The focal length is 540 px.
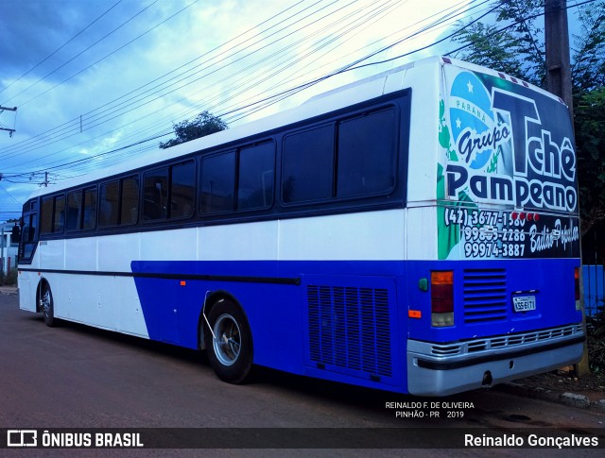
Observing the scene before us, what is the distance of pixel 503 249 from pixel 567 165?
71.7 inches

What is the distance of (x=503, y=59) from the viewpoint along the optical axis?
28.9 ft

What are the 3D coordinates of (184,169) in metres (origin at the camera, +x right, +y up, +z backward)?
(-1.81, 0.92, -8.29)

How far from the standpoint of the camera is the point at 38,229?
13430mm

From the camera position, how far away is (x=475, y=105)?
5207 millimetres

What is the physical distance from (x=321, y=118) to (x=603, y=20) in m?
5.29

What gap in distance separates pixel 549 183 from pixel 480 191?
4.39ft

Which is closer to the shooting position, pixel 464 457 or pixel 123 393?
pixel 464 457

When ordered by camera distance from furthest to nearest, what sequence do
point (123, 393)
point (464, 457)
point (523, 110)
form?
point (123, 393) → point (523, 110) → point (464, 457)

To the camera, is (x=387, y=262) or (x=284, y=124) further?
(x=284, y=124)

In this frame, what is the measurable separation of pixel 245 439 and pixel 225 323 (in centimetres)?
251

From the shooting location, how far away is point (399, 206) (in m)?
5.00

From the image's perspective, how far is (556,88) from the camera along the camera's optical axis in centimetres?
731

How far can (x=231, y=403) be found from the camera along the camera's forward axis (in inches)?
248

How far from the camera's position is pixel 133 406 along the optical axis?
616cm

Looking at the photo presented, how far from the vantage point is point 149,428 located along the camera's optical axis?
5.39m

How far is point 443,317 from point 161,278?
5.21 m

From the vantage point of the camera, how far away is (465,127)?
506 cm

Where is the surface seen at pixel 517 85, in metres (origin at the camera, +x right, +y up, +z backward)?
(2.29, 1.53, -5.73)

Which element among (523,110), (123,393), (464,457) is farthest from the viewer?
(123,393)

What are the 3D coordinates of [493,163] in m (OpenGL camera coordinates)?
(1.87, 0.64, -5.27)

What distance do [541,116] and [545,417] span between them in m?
3.28
